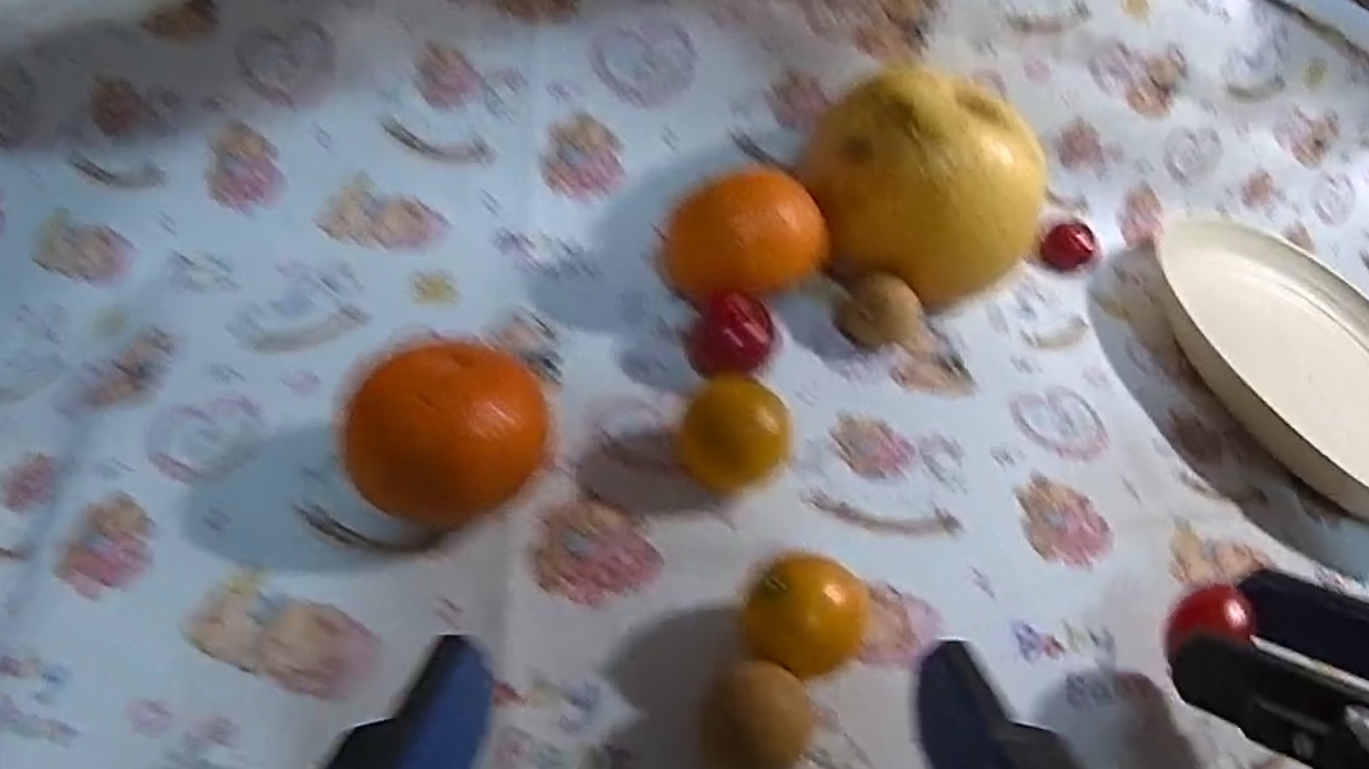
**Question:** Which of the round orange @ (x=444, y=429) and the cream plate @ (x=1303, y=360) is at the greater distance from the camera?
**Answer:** Of the pair the round orange @ (x=444, y=429) and the cream plate @ (x=1303, y=360), the one farther out is the cream plate.

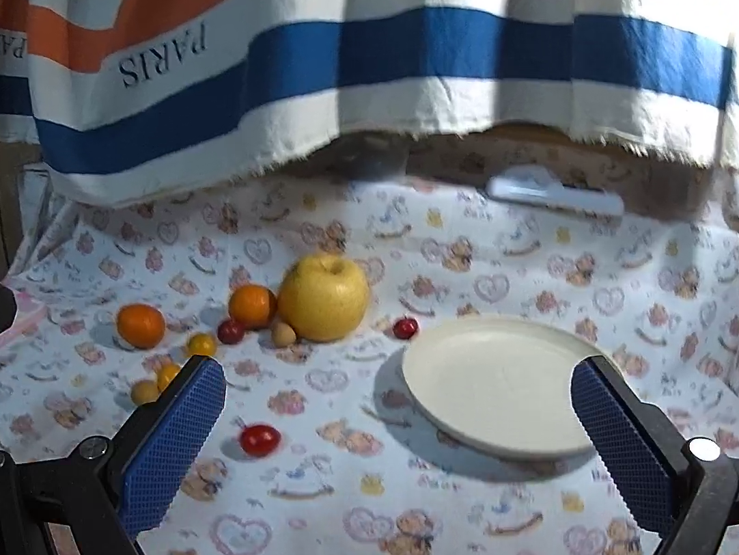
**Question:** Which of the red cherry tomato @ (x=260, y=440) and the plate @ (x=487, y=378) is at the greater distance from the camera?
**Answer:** Of the pair the red cherry tomato @ (x=260, y=440) and the plate @ (x=487, y=378), the one farther out is the plate.

